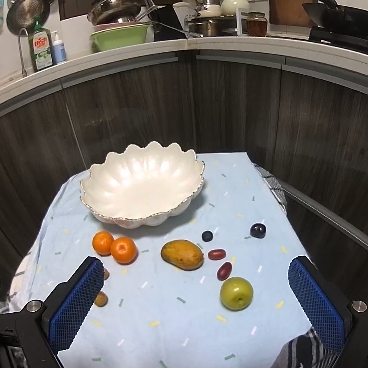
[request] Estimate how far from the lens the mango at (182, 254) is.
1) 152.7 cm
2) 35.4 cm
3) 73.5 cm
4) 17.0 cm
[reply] 2) 35.4 cm
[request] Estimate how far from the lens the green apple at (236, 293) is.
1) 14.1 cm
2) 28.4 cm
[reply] 2) 28.4 cm
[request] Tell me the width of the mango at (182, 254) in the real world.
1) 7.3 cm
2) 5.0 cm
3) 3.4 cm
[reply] 2) 5.0 cm
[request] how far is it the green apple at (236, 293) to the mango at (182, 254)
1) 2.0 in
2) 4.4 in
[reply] 2) 4.4 in
